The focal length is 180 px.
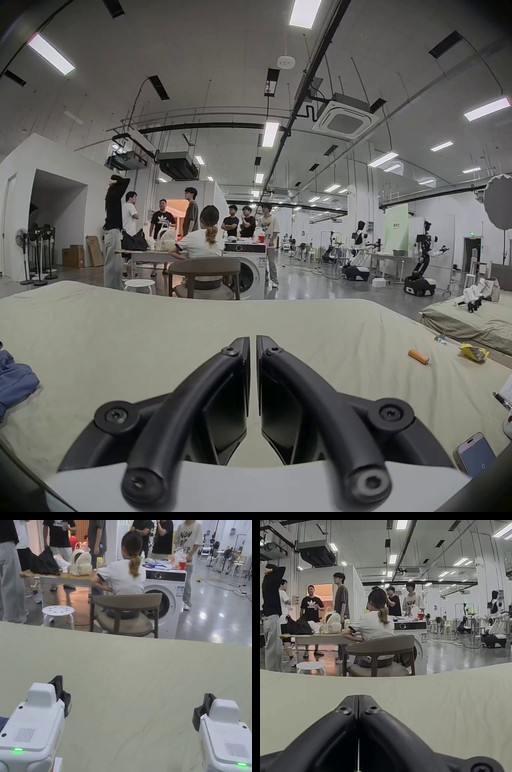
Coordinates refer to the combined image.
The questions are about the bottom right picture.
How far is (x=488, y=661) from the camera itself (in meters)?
3.269

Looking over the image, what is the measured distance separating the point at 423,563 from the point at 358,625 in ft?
28.880

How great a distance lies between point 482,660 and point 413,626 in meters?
2.193

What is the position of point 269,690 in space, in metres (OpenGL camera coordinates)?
(-0.509, -0.222, -0.681)

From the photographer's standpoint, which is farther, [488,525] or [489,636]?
[488,525]

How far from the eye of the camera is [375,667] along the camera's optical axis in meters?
1.377

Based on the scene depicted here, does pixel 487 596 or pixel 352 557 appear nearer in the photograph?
pixel 487 596

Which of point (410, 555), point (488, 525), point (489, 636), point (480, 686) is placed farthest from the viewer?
point (410, 555)

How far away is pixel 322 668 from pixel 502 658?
3.603 metres

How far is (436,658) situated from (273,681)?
3573 millimetres

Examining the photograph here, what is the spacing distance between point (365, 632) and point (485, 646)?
442.4 cm

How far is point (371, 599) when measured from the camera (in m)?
1.677

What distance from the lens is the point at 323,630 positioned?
197.3 cm

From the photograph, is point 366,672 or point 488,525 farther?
point 488,525

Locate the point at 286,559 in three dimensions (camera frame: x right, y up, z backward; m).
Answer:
(-3.796, 3.279, -5.621)

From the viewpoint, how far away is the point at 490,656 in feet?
12.131

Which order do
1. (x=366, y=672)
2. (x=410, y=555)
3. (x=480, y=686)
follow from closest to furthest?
(x=480, y=686)
(x=366, y=672)
(x=410, y=555)

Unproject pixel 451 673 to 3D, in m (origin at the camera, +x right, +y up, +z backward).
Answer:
(0.381, -0.163, -1.004)

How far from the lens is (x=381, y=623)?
63.37 inches

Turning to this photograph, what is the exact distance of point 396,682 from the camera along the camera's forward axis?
90.0 cm

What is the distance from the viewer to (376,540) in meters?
7.731

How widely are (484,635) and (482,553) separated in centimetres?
382.4

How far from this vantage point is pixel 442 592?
313.28 inches
